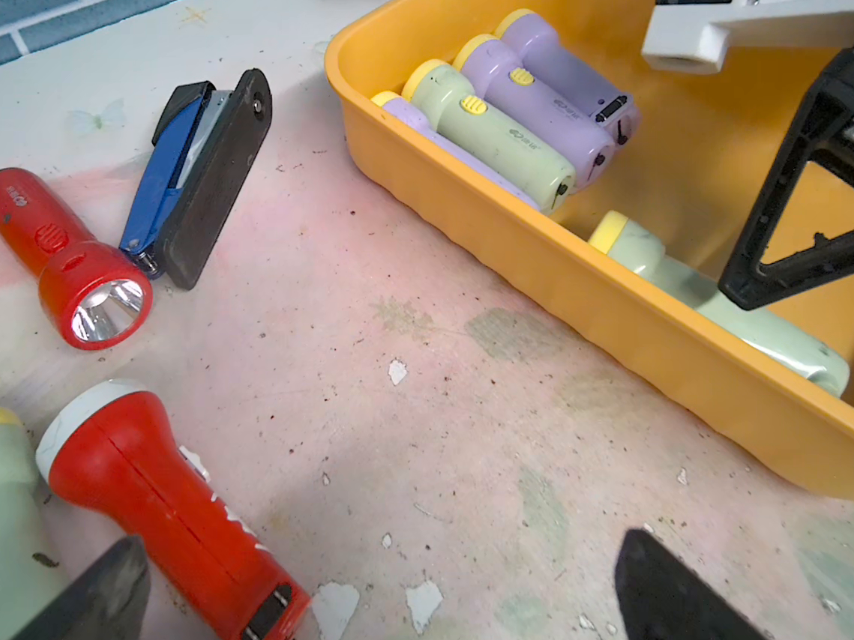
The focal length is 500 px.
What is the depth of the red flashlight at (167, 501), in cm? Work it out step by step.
True size ≈ 11.7 cm
Edges: (65, 407), (299, 624)
Apparent size = √((299 - 65)² + (624 - 407)²) = 319 px
Depth = focal length × true size / apparent size = 500 × 11.7 / 319 = 18.3 cm
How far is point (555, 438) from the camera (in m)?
0.240
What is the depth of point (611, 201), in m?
0.323
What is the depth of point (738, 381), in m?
0.197
